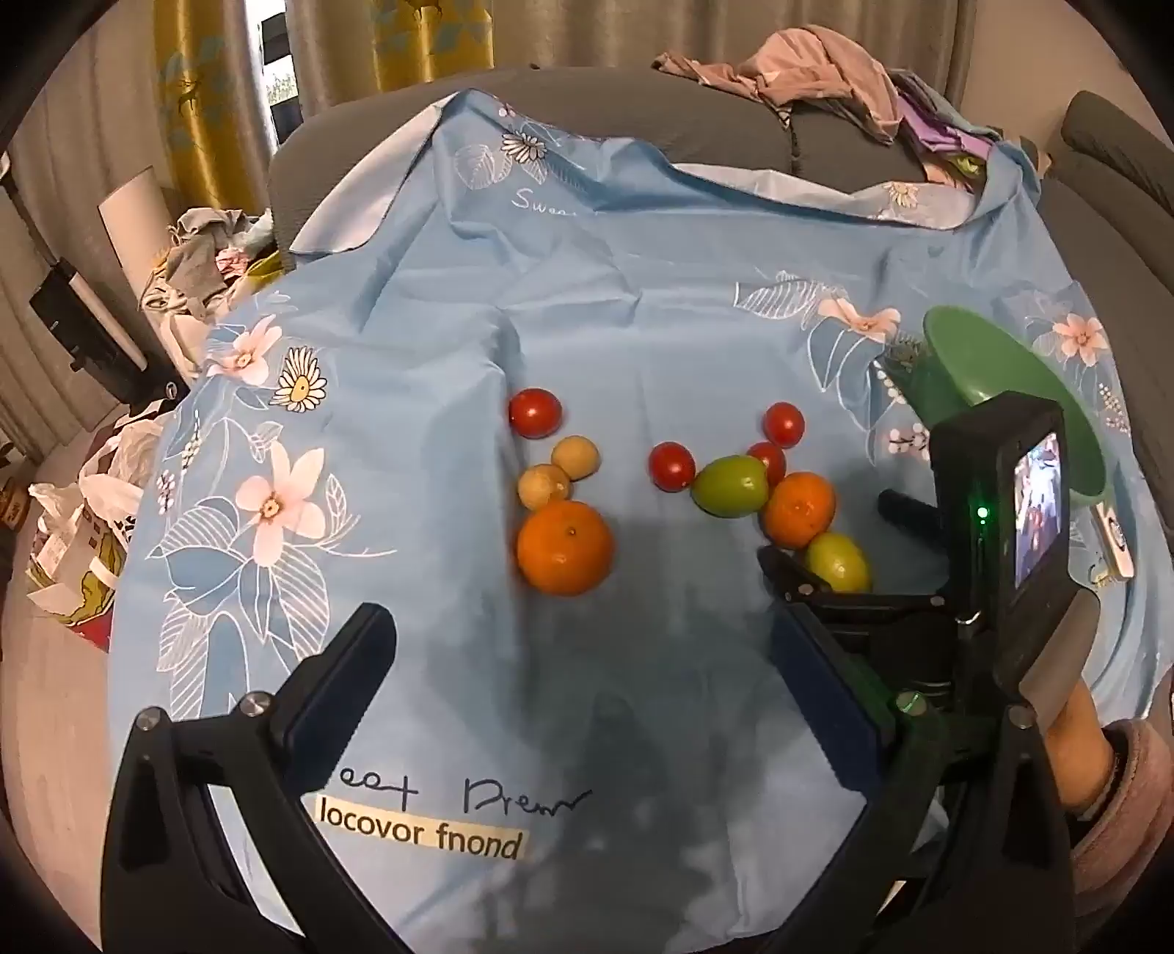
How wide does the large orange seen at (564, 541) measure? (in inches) Looks like 1.7 inches.
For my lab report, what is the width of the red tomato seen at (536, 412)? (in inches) Maybe 1.2 inches.
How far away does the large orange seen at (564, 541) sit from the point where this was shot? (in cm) About 19.4 centimetres from the camera.
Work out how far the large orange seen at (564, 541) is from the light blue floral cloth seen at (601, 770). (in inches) I get 3.9 inches.
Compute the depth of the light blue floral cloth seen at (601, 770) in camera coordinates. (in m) Maybe 0.156 metres.
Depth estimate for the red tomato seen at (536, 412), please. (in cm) 26.2 centimetres.
